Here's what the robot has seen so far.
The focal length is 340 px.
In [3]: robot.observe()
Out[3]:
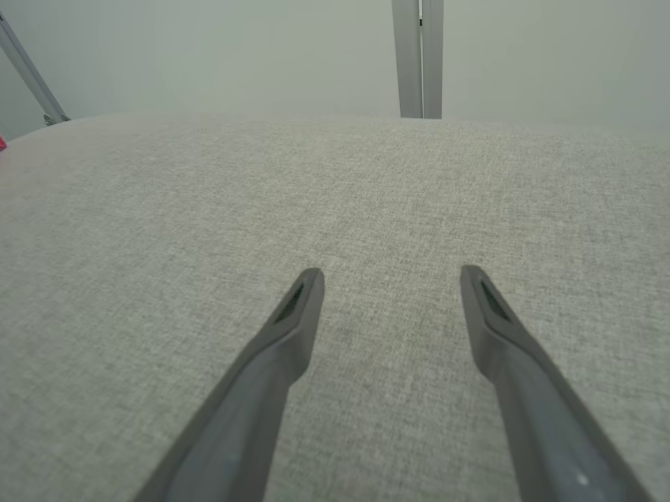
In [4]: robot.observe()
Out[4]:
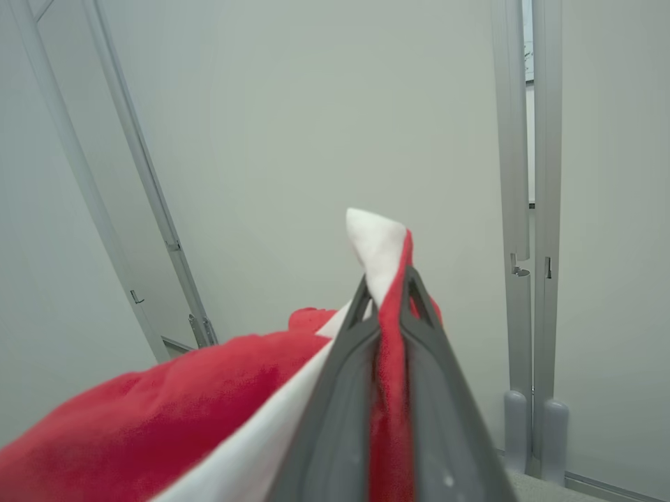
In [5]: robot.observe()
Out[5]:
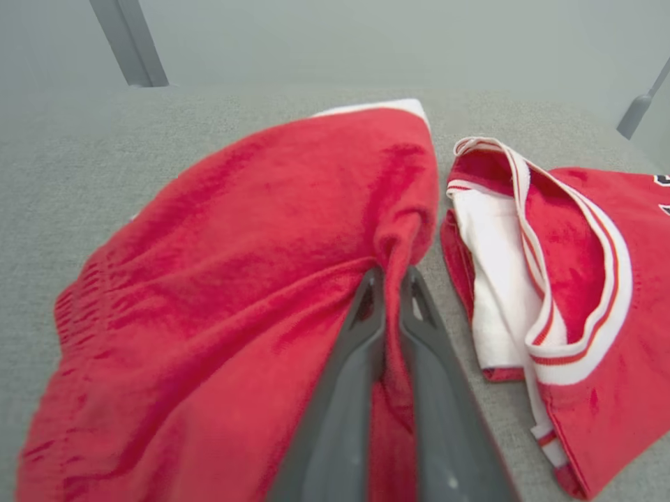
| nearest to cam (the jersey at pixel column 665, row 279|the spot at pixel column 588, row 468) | the spot at pixel column 588, row 468 |
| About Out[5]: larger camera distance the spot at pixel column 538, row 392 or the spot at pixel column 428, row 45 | the spot at pixel column 428, row 45 |
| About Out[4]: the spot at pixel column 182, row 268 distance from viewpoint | 113.1 centimeters |
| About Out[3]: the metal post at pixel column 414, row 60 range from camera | 51.2 centimeters |
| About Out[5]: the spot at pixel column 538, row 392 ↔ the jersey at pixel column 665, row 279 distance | 9.3 centimeters |
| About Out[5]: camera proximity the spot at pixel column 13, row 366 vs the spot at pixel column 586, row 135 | the spot at pixel column 13, row 366 |
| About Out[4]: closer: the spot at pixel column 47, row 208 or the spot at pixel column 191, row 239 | the spot at pixel column 47, row 208 |
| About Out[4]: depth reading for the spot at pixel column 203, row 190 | 90.2 centimeters |
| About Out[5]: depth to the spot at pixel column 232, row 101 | 30.7 centimeters |
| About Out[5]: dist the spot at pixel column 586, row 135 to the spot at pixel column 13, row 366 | 42.4 centimeters |
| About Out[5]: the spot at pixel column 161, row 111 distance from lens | 29.3 centimeters |
